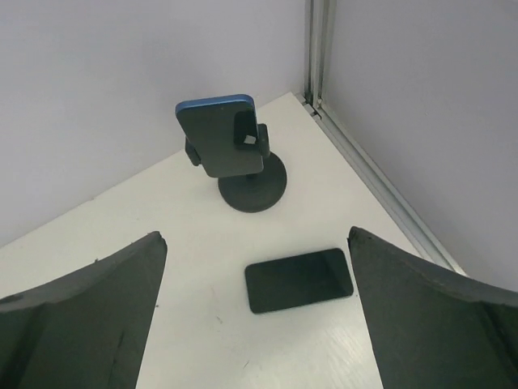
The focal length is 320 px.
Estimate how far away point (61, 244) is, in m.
0.519
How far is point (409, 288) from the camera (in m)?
0.089
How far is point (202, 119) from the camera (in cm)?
29.4
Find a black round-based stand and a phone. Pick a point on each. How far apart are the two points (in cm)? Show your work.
Black round-based stand: at (251, 194), depth ≈ 49.4 cm
Phone: at (313, 277), depth ≈ 44.3 cm
Gap across the image ≈ 14.8 cm
Depth gap = 49.4 − 44.3 = 5.1 cm
Total distance = √(gap across the image² + depth gap²) = √(14.8² + 5.1²) = 15.7 cm
